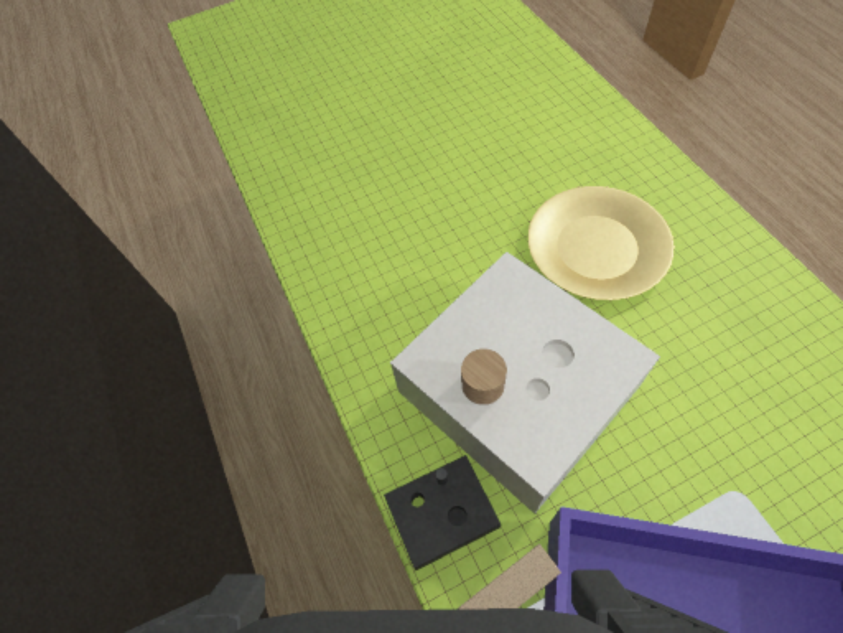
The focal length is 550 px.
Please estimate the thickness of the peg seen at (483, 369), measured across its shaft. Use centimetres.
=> about 4.0 cm
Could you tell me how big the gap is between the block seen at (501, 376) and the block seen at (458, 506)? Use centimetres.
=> about 0.6 cm
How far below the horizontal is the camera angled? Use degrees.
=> about 60°
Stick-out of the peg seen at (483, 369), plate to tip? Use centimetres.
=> about 3.5 cm
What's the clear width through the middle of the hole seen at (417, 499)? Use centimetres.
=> about 1.3 cm
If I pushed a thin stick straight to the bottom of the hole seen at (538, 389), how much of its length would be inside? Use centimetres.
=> about 0.8 cm
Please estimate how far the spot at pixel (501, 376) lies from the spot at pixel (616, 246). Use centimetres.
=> about 28.8 cm
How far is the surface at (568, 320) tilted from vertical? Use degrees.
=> about 90°
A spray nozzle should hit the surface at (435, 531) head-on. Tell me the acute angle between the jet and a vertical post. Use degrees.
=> about 0°
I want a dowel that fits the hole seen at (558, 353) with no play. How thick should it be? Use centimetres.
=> about 3.0 cm
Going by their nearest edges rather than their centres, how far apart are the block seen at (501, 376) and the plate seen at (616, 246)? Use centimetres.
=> about 3.7 cm
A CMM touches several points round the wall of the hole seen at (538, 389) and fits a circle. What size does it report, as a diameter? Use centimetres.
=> about 2.2 cm
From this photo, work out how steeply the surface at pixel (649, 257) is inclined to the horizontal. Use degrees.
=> about 23°
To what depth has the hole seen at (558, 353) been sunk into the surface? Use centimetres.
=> about 0.9 cm
